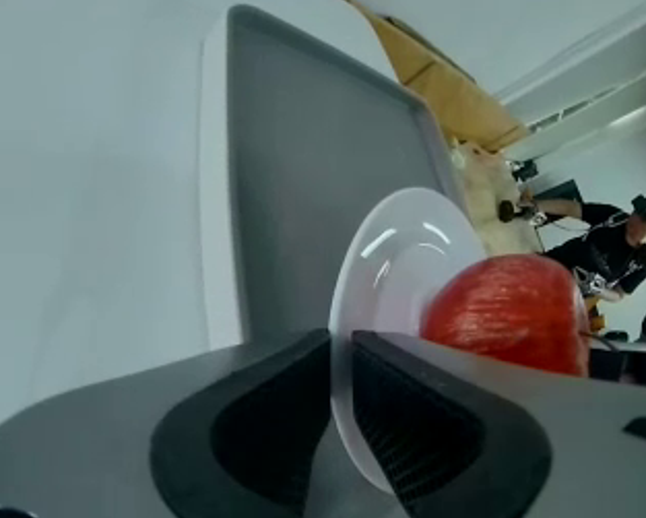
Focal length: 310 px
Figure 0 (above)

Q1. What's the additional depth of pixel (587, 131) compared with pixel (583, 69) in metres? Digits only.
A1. 1.578

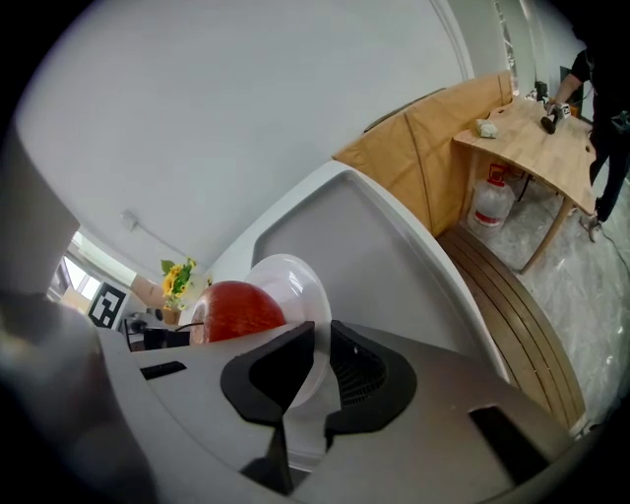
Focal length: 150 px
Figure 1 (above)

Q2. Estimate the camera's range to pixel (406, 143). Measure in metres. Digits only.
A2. 0.515

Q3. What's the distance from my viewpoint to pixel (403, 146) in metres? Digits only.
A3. 0.521

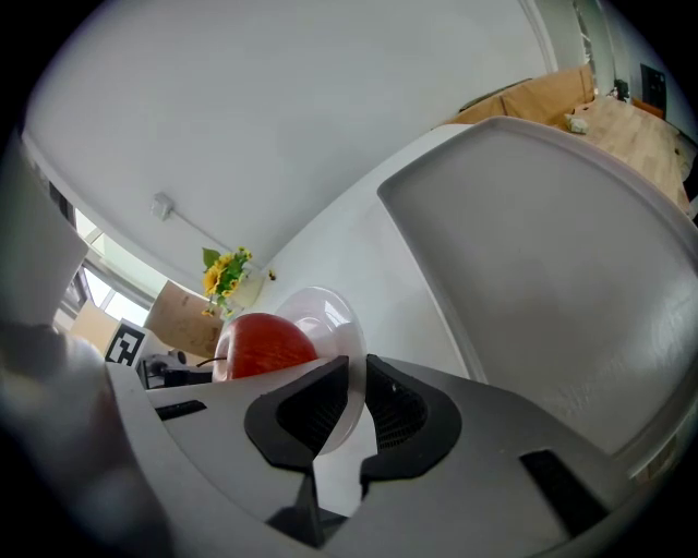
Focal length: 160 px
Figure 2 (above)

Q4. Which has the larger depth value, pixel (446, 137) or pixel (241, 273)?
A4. pixel (241, 273)

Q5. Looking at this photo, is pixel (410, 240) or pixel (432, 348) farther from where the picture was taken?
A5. pixel (410, 240)

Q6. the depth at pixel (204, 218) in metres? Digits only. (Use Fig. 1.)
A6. 0.568

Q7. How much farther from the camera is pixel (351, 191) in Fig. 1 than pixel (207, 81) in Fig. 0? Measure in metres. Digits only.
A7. 0.088

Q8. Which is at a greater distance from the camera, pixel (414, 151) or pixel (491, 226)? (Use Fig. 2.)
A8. pixel (414, 151)

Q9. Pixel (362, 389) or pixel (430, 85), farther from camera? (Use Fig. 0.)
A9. pixel (430, 85)

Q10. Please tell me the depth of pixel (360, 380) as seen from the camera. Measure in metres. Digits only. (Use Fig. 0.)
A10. 0.110

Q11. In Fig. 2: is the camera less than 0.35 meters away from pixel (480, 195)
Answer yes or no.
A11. yes

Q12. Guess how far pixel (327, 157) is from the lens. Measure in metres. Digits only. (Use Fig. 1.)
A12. 0.549

